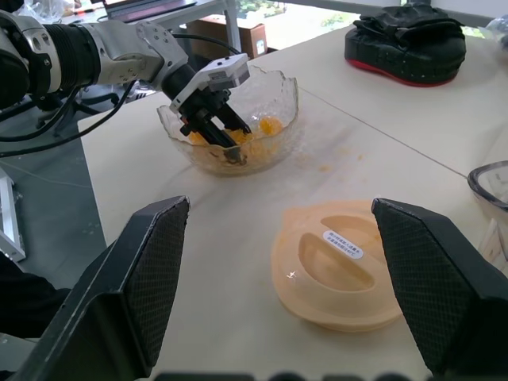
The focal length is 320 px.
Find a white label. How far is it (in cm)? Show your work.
Pixel: (334, 238)
Edges: (325, 232), (361, 256)
Size in the image = sqrt((361 - 325)^2 + (256 - 232)^2) = 43 px
Real size: about 3.7 cm
Distance = focal length * real size / size in the image = 320 * 3.7 / 43 = 27.5 cm
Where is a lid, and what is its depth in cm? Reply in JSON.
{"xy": [330, 275], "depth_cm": 27.1}
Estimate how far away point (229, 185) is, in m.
0.40
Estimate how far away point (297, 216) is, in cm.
32.7
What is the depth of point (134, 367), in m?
0.07
